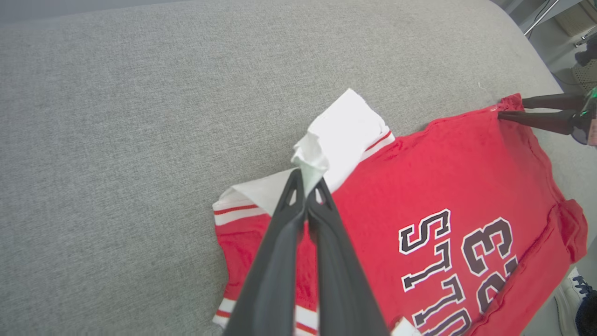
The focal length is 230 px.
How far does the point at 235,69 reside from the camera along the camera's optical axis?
218mm

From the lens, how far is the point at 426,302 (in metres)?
0.20

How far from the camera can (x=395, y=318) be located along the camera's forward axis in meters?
0.19

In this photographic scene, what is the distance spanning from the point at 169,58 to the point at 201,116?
0.07 metres

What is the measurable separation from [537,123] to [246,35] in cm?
36.2

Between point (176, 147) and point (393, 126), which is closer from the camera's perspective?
point (176, 147)

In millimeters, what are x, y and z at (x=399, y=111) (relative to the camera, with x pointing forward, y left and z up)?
(256, -114, 54)

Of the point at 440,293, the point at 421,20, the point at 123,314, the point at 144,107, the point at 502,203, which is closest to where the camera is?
the point at 123,314

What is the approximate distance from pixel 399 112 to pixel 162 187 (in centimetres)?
24.4

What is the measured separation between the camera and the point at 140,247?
15.3 centimetres

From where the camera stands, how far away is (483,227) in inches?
9.46

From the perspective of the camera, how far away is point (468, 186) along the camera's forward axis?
24.6 cm

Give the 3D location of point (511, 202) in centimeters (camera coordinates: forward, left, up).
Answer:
(26.4, -25.6, -5.1)

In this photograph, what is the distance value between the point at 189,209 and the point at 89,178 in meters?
0.07

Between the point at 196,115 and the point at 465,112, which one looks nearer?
the point at 196,115

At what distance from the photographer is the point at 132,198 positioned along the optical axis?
160 mm

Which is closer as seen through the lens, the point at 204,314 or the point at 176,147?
the point at 204,314

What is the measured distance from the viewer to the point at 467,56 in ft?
1.11

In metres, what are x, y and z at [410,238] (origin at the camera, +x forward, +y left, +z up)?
(0.209, -0.104, -0.073)

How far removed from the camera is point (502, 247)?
0.802 feet

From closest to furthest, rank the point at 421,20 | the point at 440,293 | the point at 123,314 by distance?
the point at 123,314 → the point at 440,293 → the point at 421,20

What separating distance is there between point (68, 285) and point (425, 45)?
1.468 feet

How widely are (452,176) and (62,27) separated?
41.1 centimetres
